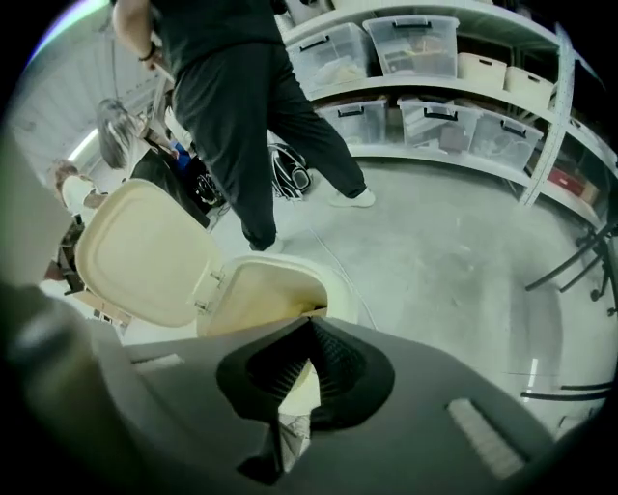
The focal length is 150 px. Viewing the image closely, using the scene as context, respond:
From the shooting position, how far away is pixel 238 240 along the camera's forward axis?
3.371ft

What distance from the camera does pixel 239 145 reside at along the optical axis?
0.37 metres

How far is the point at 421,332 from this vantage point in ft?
1.31

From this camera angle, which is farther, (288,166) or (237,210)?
(288,166)

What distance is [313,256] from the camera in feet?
2.39

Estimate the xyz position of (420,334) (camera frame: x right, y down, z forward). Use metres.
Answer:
(0.384, 0.309, 0.398)

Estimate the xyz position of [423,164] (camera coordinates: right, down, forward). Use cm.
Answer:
(81.2, -59.2, 82.6)

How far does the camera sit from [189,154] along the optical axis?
56.06 inches

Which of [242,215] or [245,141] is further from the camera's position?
[242,215]

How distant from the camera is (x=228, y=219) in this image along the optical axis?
1.27m

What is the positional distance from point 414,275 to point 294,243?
0.62 metres

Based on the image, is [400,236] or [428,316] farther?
[400,236]

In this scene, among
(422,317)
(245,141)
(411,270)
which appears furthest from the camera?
(411,270)

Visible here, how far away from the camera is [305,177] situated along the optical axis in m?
0.98

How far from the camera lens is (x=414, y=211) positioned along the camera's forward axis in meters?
0.67

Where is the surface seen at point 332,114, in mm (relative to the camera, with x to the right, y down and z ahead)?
(138, -863, 760)

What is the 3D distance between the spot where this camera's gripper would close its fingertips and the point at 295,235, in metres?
0.76

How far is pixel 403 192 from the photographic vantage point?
75.6 cm

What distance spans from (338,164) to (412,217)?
0.45 metres

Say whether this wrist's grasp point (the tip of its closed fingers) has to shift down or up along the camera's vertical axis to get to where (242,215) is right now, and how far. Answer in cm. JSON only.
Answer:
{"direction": "up", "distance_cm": 17.9}

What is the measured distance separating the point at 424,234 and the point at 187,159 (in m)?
2.62

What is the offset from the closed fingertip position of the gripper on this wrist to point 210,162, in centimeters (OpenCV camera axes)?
(-30.7, -31.4, 26.1)

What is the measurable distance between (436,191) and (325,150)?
696mm

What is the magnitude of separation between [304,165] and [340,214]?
1.598 feet

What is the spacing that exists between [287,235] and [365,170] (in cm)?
74.8

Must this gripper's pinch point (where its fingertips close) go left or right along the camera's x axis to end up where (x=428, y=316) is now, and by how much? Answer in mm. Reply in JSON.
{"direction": "right", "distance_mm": 431}

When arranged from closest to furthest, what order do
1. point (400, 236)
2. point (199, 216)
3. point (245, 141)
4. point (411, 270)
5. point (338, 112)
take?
point (245, 141)
point (411, 270)
point (400, 236)
point (338, 112)
point (199, 216)
